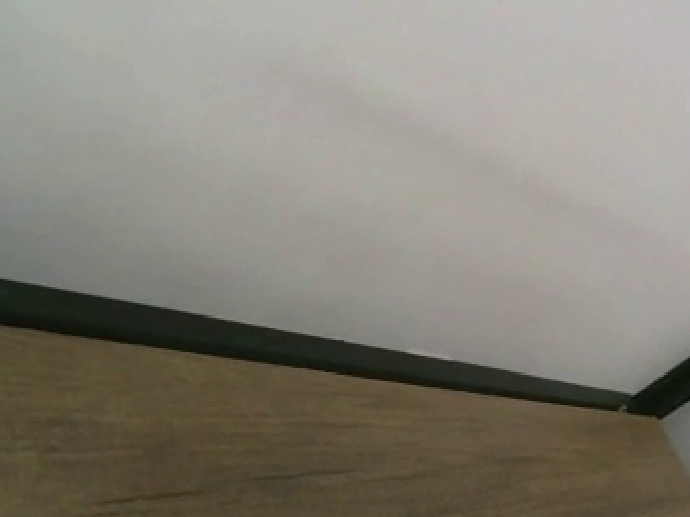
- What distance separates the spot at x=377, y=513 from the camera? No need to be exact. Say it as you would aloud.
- forty-three centimetres
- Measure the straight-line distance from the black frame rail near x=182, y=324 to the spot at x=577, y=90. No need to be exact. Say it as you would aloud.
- twenty-five centimetres
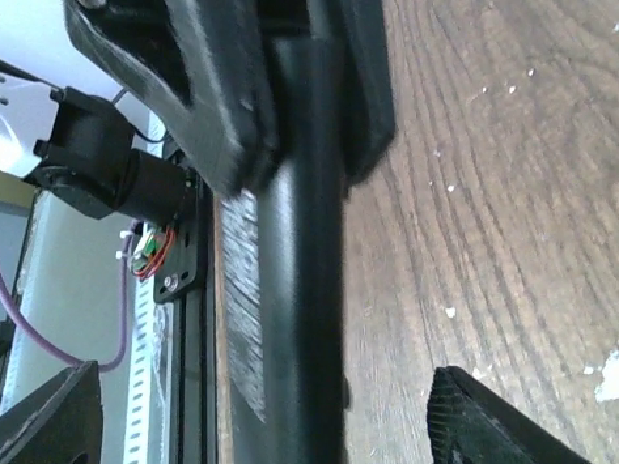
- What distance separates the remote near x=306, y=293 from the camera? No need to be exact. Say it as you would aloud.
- eight centimetres
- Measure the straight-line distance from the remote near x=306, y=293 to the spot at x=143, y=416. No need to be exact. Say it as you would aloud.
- forty-one centimetres
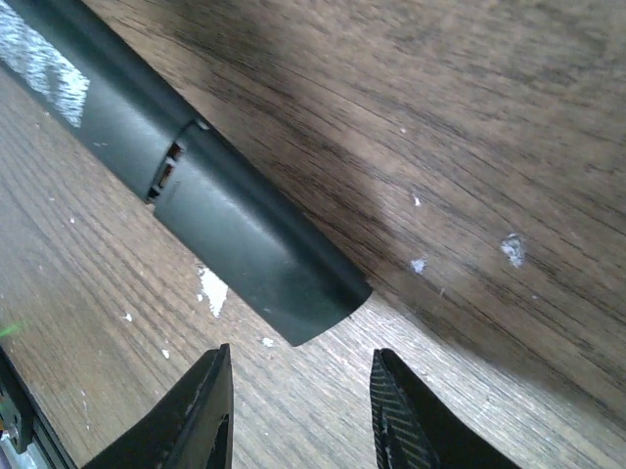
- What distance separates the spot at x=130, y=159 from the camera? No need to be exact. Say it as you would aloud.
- eleven centimetres
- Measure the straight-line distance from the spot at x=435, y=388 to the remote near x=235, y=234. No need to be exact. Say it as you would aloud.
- seven centimetres
